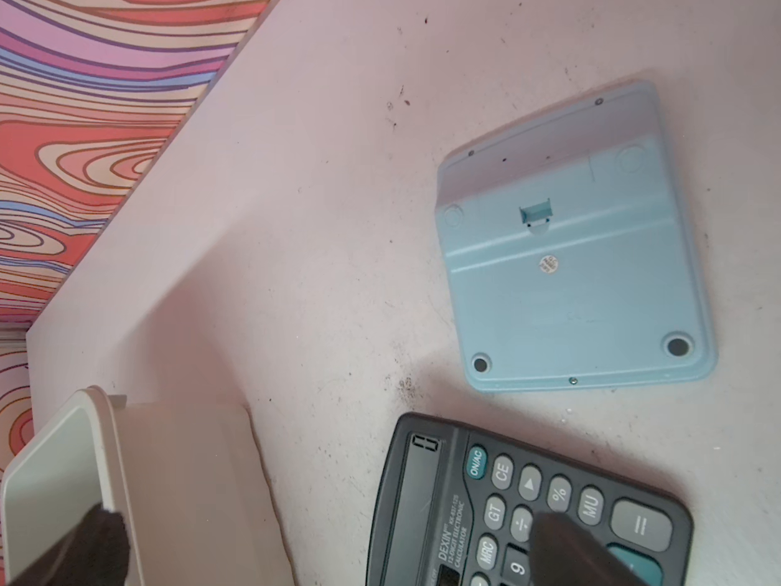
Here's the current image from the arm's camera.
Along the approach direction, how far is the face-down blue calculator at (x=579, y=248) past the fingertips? Around 14.5 cm
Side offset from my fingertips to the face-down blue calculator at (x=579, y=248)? 12.6 cm right
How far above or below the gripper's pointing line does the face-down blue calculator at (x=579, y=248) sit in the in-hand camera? 1.2 cm up
